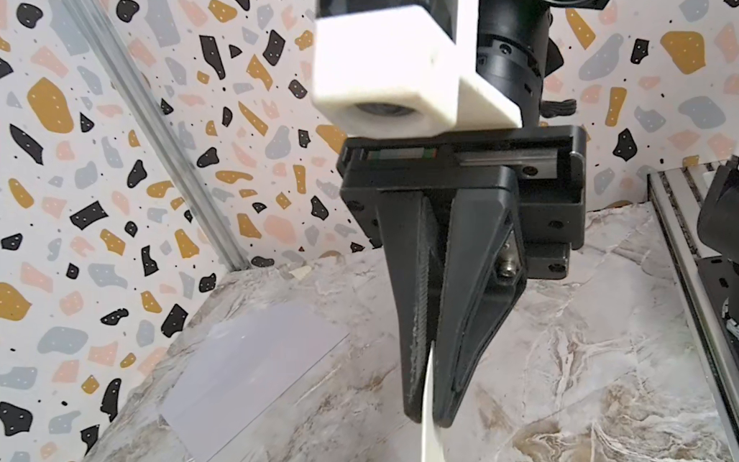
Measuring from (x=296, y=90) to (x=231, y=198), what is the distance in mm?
232

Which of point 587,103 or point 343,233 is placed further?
point 343,233

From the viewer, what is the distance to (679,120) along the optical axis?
0.635 meters

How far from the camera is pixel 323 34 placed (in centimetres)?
12.6

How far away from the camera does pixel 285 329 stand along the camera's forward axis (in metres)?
0.685

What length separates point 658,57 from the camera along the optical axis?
24.06 inches

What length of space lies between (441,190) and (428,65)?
71 mm

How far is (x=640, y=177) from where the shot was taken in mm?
681

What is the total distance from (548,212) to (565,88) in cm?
53.6

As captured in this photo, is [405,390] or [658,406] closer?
[405,390]

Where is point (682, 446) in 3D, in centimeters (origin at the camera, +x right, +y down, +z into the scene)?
(25.0, 16.1, 34.3)

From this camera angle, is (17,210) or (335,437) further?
(17,210)

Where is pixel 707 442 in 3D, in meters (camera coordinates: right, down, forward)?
(0.267, 0.157, 0.338)

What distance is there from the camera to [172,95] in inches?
32.76

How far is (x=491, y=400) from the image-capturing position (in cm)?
45.1

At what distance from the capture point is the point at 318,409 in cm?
53.2

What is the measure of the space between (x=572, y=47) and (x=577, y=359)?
1.295 ft

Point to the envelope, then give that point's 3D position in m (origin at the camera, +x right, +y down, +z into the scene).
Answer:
(249, 377), at (-0.150, 0.178, 0.626)
